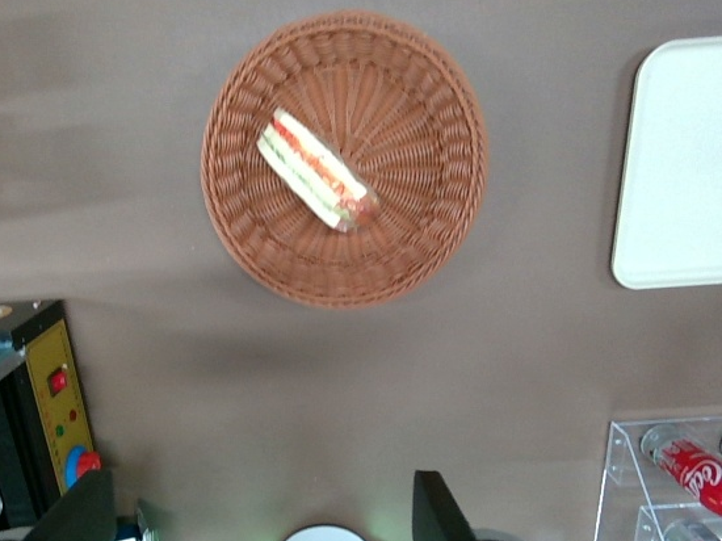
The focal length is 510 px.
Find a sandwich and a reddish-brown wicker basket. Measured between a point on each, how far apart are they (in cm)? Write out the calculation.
Sandwich: pixel (315, 171), depth ≈ 48.3 cm
Reddish-brown wicker basket: pixel (277, 256), depth ≈ 58.1 cm
Gap in the image plane ≈ 8.1 cm
Depth gap = 58.1 - 48.3 = 9.8 cm
Straight-line distance = √(gap in the image plane² + depth gap²) = √(8.1² + 9.8²) = 12.7 cm
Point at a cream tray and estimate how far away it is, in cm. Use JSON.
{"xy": [676, 166], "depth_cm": 56.7}
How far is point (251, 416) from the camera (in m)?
0.674
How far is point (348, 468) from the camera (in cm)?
69.9
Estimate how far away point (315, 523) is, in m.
0.726
